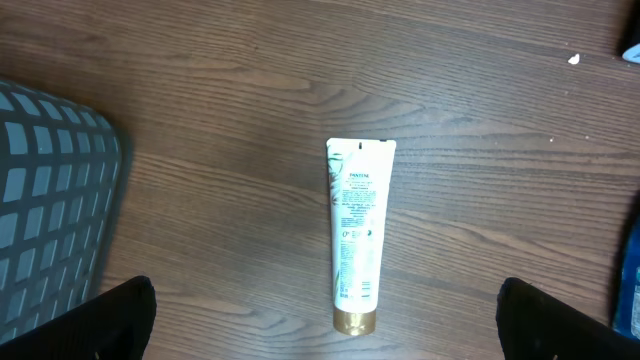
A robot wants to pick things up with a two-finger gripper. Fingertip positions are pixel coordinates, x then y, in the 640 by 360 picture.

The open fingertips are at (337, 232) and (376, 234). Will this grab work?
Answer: No

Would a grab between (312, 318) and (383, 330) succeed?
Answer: No

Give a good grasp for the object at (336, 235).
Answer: [[322, 230], [390, 235]]

